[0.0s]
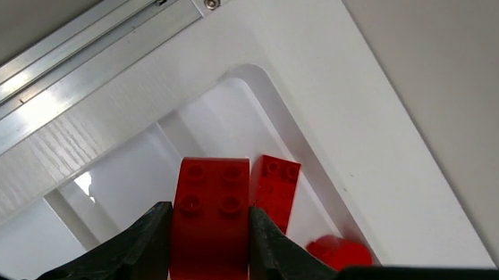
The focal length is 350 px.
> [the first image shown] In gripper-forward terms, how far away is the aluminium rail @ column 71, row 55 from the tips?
0.138 metres
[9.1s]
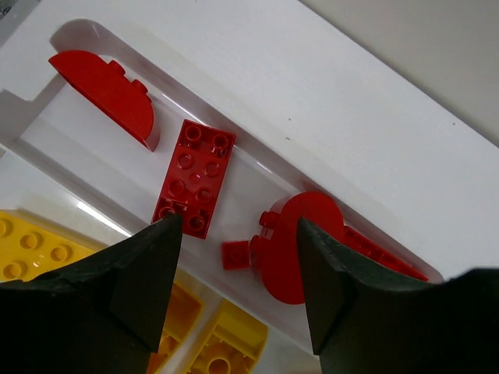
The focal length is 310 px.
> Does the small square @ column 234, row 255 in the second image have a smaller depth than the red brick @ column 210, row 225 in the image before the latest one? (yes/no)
No
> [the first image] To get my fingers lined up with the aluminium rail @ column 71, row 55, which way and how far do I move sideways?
Left 0.103 metres
